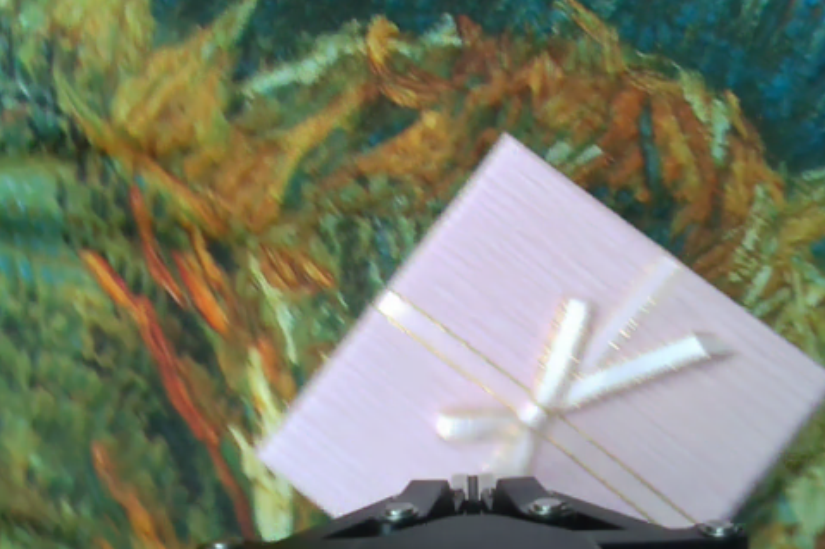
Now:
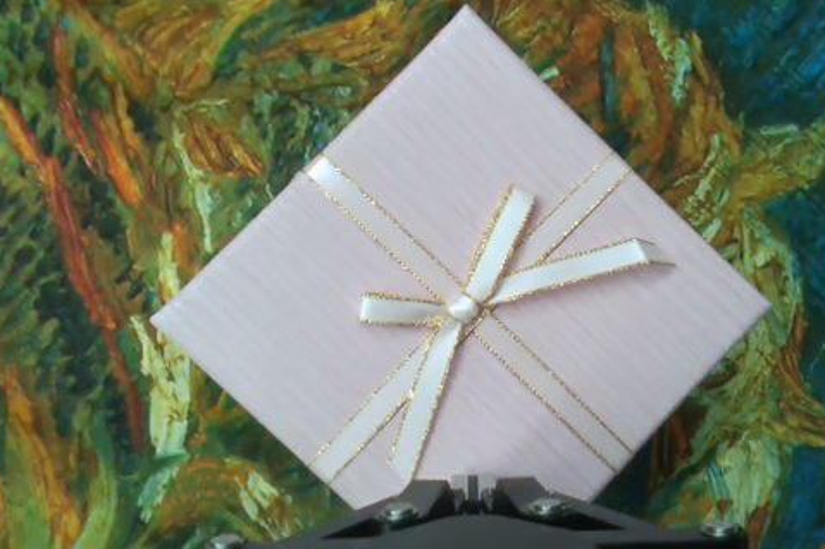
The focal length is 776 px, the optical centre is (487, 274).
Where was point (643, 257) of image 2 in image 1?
[703, 352]
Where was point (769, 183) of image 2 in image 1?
[815, 225]
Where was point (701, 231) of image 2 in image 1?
[754, 282]
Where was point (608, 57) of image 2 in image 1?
[647, 129]
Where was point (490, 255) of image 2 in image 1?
[554, 364]
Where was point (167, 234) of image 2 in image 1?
[254, 351]
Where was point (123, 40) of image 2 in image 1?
[195, 189]
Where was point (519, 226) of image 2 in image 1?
[579, 333]
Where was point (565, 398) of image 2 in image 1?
[640, 485]
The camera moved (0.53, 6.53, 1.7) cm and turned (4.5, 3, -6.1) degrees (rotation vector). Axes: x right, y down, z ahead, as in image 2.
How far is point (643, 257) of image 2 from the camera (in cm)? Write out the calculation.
Match in image 1: (703, 352)
Lens distortion: small
With the camera's turn undone = (703, 352) rotated by (-4.5, -3, 6.1) degrees = (650, 433)
Disparity in y = 433 - 257 = 176 px
Pixels from centre = 433 - 274 = 159 px
Depth = (focal length * move down - pixels from centre * move ahead) / disparity = (776 * 6.53 - 159 * 1.7) / 176 = (5067.28 - 270.3) / 176 = 4796.98 / 176 = 27.3 cm
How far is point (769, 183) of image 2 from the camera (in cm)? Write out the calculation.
Match in image 1: (815, 225)
Lens distortion: small
With the camera's turn undone = (815, 225) rotated by (-4.5, -3, 6.1) degrees = (768, 319)
Disparity in y = 319 - 183 = 136 px
Pixels from centre = 319 - 274 = 45 px
Depth = (focal length * move down - pixels from centre * move ahead) / disparity = (776 * 6.53 - 45 * 1.7) / 136 = (5067.28 - 76.5) / 136 = 4990.78 / 136 = 36.7 cm
